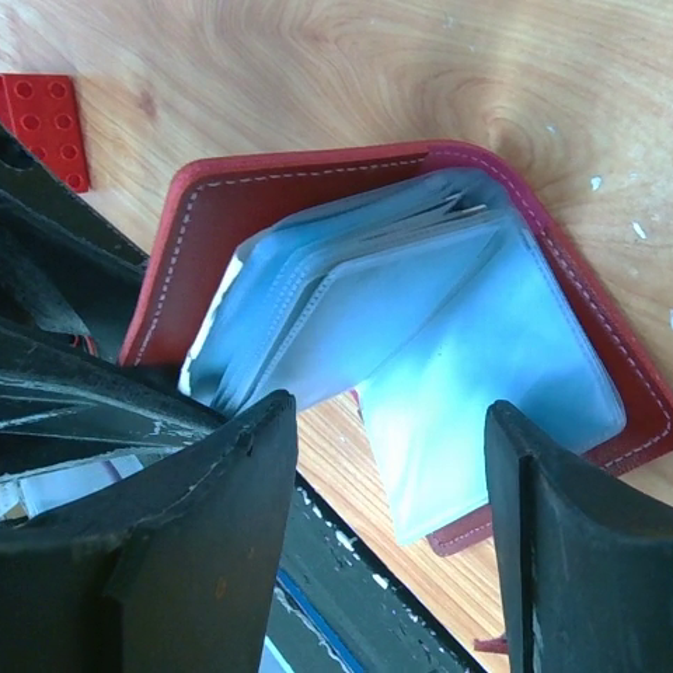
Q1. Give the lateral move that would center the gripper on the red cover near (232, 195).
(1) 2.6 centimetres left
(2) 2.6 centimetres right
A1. 1

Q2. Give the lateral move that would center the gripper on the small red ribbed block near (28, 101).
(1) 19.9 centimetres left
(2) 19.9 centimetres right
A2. 1

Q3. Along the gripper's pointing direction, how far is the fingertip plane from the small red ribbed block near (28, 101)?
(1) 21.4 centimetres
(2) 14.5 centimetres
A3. 1

